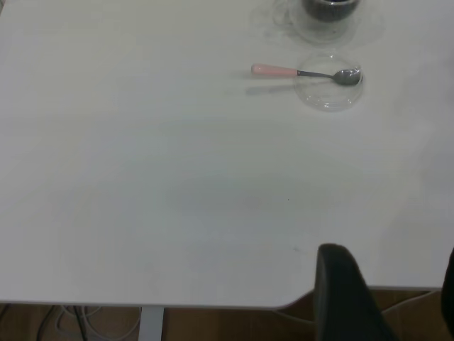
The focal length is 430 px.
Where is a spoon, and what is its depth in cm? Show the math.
Position in the image: (349, 76)
Endpoints: (251, 72), (360, 77)
Size in pixels = √((360 − 251)² + (77 − 72)²) = 109 px
True size ≈ 13.8 cm
Depth = focal length × true size ÷ size in pixels = 430 × 13.8 ÷ 109 = 54.4 cm
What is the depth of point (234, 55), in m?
0.587
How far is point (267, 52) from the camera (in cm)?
58.8
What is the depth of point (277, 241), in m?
0.476
